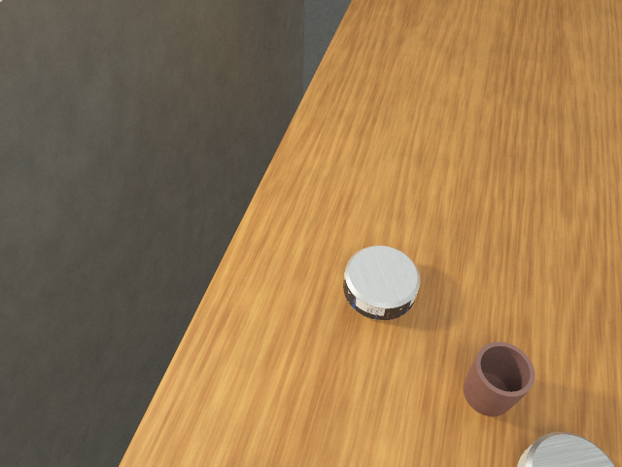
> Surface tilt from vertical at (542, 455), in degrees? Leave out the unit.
90
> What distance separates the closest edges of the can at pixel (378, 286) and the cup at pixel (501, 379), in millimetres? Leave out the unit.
90
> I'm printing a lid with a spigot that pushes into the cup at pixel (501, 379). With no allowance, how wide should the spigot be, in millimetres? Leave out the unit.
46
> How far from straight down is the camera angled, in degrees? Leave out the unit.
39
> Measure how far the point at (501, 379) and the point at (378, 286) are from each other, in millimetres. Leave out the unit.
159
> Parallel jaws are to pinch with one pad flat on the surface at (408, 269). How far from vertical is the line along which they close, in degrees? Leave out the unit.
0
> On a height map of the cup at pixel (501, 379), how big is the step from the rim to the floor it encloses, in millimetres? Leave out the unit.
56
